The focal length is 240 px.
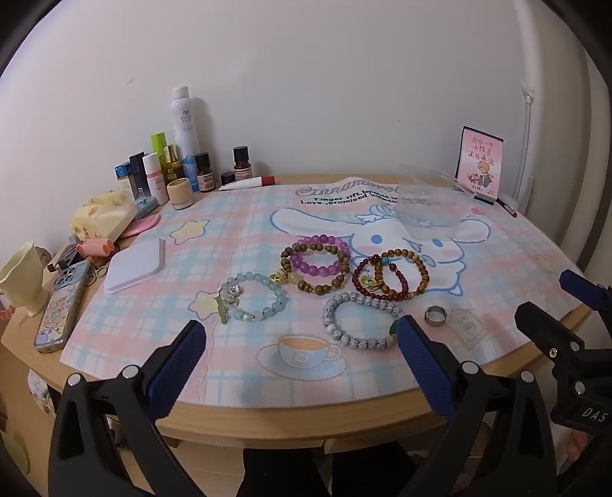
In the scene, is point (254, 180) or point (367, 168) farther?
point (367, 168)

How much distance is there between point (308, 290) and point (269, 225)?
0.446 ft

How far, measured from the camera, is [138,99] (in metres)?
0.363

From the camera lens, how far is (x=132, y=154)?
1.441 ft

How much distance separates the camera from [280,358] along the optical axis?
163mm

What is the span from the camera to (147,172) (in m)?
0.385

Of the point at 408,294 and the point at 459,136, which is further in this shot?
the point at 459,136

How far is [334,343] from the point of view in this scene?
6.82 inches

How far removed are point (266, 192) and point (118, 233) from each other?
0.280 meters

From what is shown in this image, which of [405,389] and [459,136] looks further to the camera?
[459,136]

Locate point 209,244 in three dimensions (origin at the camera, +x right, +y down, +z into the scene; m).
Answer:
(-0.119, -0.016, 0.287)

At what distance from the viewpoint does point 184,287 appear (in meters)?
0.225

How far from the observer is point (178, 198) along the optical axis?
37.5 centimetres

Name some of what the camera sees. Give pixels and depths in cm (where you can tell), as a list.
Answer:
- counter [306, 421]: 12.5 cm
- silver ring [435, 316]

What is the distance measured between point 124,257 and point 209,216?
151 millimetres

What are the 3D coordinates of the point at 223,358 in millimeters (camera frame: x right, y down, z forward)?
(-61, 78, 162)

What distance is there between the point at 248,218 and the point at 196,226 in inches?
3.29

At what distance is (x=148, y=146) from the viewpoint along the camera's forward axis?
1.438ft
